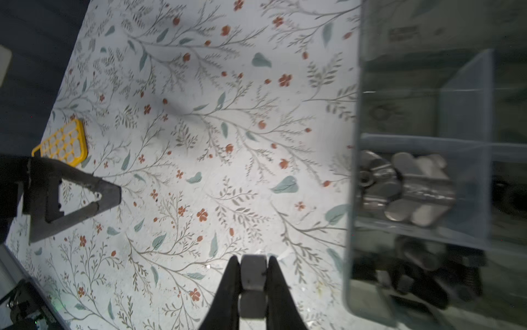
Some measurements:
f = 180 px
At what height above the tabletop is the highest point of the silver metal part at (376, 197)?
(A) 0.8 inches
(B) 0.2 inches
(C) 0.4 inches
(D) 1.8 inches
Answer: (D)
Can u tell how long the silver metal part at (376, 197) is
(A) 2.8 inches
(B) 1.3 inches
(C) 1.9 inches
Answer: (B)
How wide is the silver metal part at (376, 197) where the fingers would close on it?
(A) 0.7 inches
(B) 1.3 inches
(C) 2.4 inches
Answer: (A)
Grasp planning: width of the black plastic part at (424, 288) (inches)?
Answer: 0.6 inches.
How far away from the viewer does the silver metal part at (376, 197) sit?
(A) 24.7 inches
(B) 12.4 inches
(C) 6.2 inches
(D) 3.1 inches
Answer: (C)
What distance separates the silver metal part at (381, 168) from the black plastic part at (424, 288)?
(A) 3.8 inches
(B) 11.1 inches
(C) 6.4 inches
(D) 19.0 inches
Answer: (A)
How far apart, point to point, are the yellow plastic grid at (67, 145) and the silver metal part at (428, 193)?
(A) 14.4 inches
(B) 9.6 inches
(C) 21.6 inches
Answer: (C)
